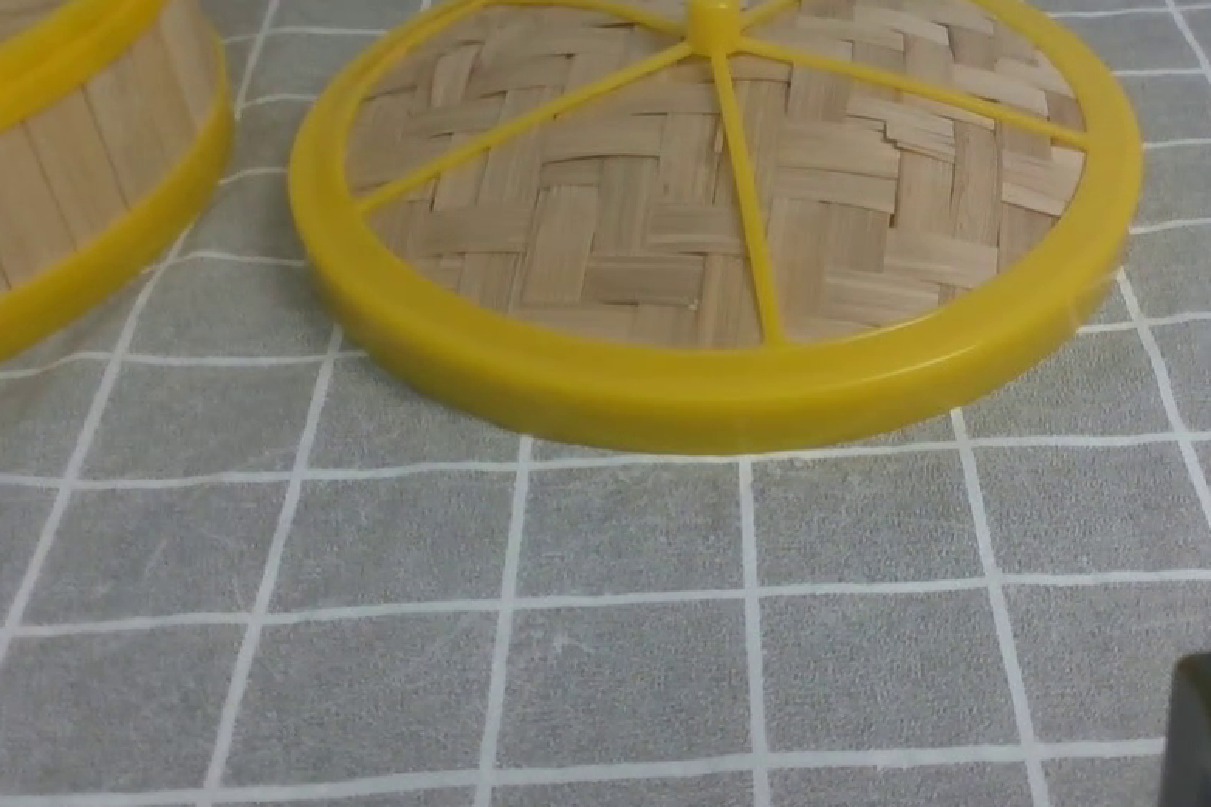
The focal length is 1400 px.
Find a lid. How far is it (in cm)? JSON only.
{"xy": [711, 192], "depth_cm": 33.5}
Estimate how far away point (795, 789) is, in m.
0.250
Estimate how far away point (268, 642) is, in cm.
27.6
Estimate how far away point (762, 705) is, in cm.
26.3
